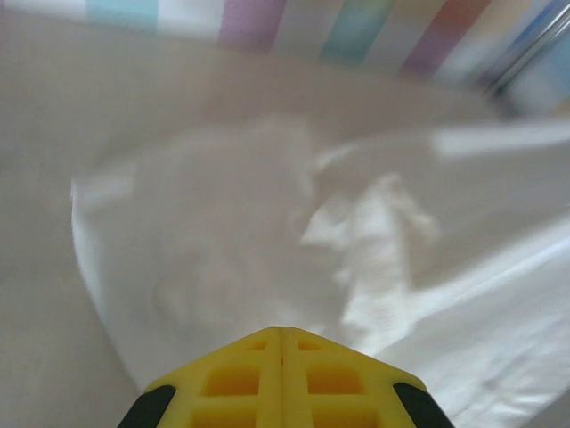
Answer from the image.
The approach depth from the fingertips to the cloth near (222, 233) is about 0.245 m.
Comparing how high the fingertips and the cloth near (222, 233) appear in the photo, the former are lower.
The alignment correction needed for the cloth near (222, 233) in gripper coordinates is 0.059 m left and 0.101 m down.
